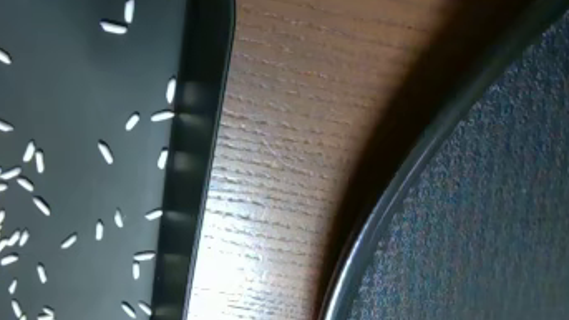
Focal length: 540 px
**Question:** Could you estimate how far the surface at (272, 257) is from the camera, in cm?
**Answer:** Roughly 18.2 cm

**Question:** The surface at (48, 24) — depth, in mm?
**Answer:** Roughly 138 mm

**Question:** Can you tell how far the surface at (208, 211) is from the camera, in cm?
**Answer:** Roughly 17.1 cm

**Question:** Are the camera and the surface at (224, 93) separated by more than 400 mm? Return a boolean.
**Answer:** False

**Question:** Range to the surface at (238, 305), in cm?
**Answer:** Roughly 18.8 cm

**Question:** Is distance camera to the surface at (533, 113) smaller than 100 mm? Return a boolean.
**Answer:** False

